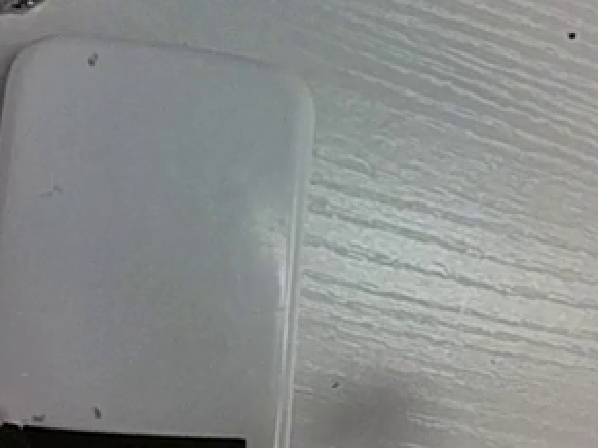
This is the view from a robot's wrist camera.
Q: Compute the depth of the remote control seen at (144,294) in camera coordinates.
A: 0.112 m.
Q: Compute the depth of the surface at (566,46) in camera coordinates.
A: 0.150 m.
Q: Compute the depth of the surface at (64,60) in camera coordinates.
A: 0.112 m.
